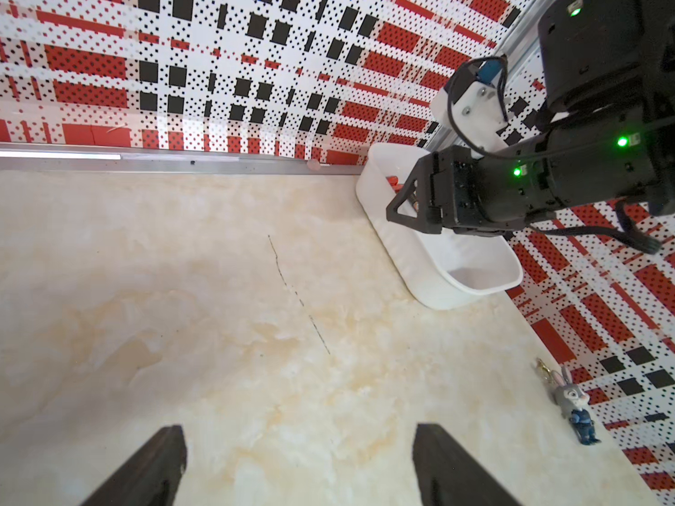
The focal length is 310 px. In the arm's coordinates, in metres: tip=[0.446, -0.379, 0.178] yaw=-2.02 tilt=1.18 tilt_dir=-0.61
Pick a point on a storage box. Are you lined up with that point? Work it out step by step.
Storage box: pixel (447, 287)
Spot straight below the gripper: (214, 492)
Error right in the picture ≈ 0.235 m
Error up in the picture ≈ 0.194 m
Picture right, in the arm's axes = (cos(yaw), sin(yaw)) = (cos(-2.02), sin(-2.02)) = (-0.434, -0.901)
Picture up, in the arm's axes = (-sin(yaw), cos(yaw)) = (0.901, -0.434)
Move = error right × picture right + error up × picture up = 0.235 × (-0.434, -0.901) + 0.194 × (0.901, -0.434) = (0.073, -0.296) m
Goal = tip + move = (0.446, -0.379) + (0.073, -0.296) = (0.519, -0.675) m
Distance to move = √(0.073² + (-0.296)²) = 0.305 m
Lined up (within 0.02 m)? 0.305 ≥ 0.02, so no
